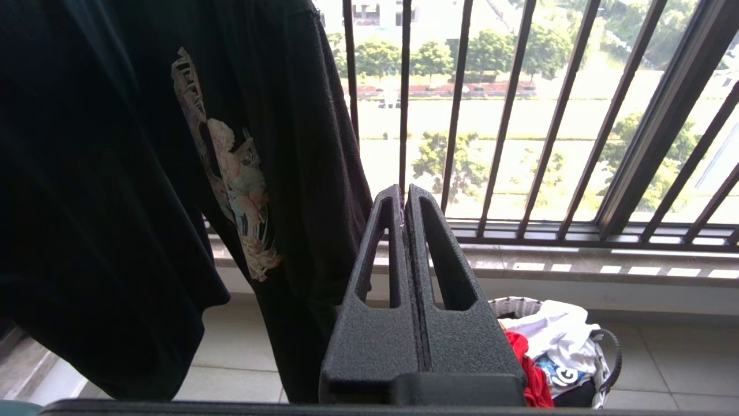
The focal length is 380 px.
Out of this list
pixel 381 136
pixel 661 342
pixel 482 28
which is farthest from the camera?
pixel 661 342

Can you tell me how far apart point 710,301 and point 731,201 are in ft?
1.056

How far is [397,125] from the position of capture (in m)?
0.970

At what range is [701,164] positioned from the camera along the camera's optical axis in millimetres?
1002

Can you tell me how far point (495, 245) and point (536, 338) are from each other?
13.76 inches

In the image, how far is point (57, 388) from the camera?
1058 mm

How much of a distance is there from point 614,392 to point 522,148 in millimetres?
799

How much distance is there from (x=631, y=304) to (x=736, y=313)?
0.326m

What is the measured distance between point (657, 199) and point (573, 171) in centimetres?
29.4

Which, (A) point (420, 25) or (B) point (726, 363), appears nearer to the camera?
(A) point (420, 25)

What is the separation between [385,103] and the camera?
3.090ft

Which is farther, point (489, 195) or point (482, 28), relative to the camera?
point (489, 195)

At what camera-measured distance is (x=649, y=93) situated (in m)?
0.891

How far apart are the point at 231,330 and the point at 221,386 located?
0.640ft

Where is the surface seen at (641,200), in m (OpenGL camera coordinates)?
(0.823, 0.032, -1.117)

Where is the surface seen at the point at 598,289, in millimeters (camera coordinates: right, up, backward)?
(728, -247, -1172)

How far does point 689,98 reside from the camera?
2.848ft

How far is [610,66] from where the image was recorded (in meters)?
0.838

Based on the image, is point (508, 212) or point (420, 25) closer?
point (420, 25)

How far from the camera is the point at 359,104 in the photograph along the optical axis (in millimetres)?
947

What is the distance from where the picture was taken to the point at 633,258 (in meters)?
1.150

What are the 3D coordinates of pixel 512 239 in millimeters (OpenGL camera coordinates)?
(451, -87, -1168)

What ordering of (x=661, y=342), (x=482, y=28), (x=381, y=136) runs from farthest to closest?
(x=661, y=342) → (x=381, y=136) → (x=482, y=28)
